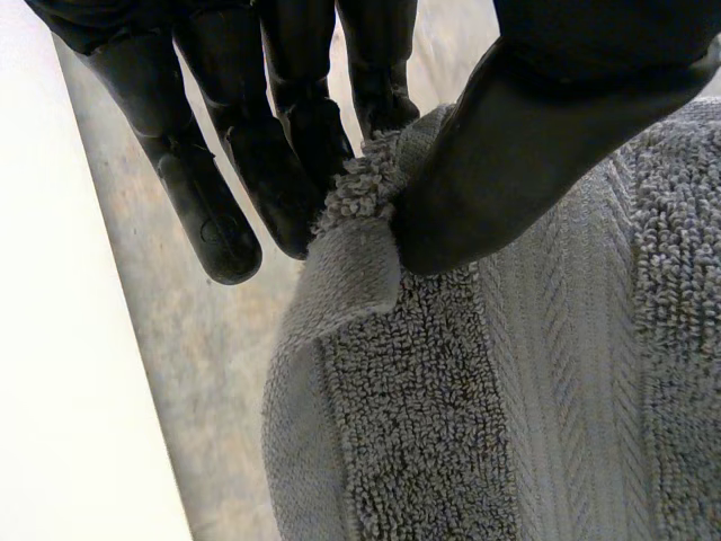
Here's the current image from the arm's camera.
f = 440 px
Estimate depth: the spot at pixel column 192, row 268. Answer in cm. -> 66.1 centimeters
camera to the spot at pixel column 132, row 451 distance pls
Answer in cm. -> 55.0 centimeters
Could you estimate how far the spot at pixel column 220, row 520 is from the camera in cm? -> 62.5 centimeters
